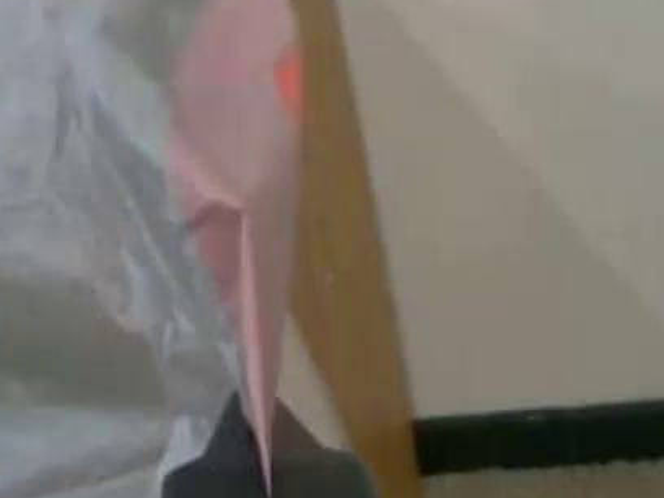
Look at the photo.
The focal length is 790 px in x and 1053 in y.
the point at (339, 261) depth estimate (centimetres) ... 64.3
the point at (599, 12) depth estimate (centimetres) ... 68.4
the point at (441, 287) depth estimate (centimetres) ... 79.8
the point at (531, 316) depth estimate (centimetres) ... 79.3
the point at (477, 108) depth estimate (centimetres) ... 72.8
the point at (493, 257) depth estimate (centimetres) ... 77.7
